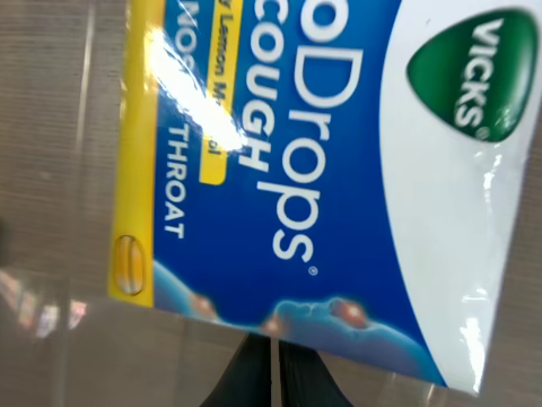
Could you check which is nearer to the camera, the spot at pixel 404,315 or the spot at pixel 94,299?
spot at pixel 404,315
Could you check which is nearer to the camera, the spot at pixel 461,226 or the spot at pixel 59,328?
spot at pixel 461,226
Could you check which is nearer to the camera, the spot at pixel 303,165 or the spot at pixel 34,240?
spot at pixel 303,165
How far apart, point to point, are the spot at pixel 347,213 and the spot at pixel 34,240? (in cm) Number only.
16.8
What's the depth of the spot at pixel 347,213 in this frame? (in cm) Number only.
6.8
